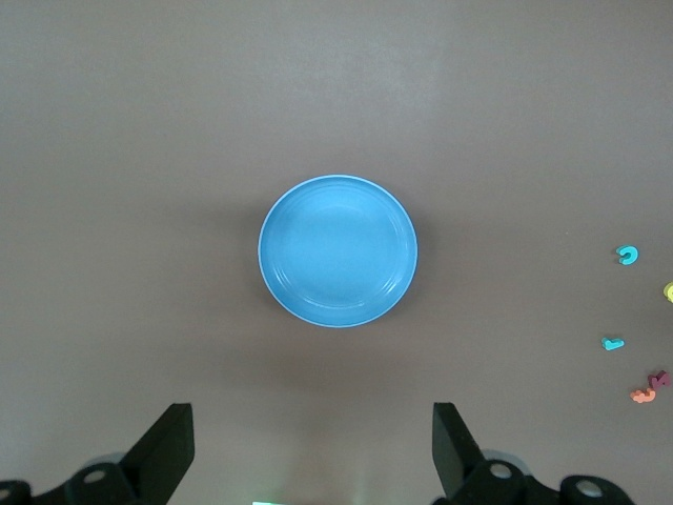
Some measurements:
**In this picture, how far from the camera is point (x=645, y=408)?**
About 59.6 cm.

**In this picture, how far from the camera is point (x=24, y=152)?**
About 49.9 cm.

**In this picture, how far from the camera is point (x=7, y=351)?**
About 57.6 cm.

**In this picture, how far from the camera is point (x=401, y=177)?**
About 50.4 cm.

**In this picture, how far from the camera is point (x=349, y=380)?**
About 58.4 cm.

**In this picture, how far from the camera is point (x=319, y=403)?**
About 59.6 cm.

